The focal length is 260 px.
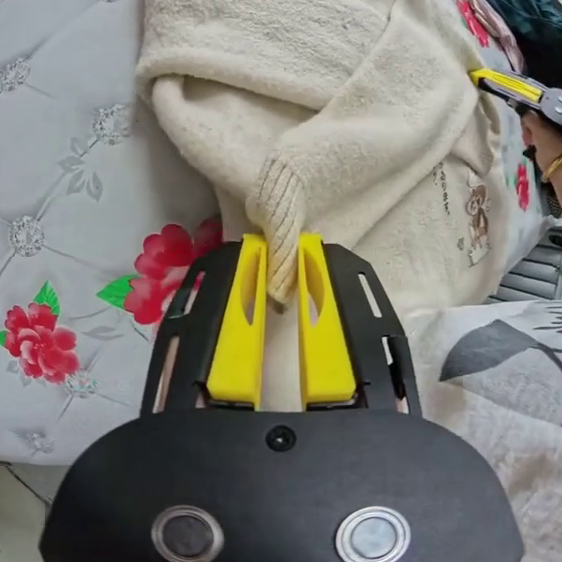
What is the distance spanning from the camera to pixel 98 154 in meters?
0.16

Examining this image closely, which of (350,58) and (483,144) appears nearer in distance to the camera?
(350,58)

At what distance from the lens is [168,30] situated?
0.416ft

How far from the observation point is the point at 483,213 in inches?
14.30

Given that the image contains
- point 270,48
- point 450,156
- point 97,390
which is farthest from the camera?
point 450,156

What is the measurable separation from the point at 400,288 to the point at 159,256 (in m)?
0.27

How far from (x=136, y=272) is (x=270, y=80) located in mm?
194

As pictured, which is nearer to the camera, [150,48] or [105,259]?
[150,48]

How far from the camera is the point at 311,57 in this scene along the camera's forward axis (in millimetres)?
176

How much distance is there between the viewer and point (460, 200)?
323mm

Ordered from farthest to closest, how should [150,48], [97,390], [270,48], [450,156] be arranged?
[450,156], [97,390], [270,48], [150,48]

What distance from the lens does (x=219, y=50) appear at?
14.6cm

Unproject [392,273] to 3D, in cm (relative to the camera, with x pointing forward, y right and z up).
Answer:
(29.6, 13.2, 0.5)

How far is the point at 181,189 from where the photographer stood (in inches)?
7.84

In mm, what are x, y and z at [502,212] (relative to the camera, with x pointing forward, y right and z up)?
(398, 445, 117)

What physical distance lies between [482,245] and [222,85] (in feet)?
1.54

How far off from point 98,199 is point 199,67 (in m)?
0.13

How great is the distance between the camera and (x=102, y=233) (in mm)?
184

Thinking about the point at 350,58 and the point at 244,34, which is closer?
the point at 244,34

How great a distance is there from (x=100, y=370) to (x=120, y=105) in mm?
233

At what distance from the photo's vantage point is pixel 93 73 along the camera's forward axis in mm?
139

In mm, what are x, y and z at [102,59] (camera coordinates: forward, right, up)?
(137, -156, 176)

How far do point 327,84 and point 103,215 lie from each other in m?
0.23
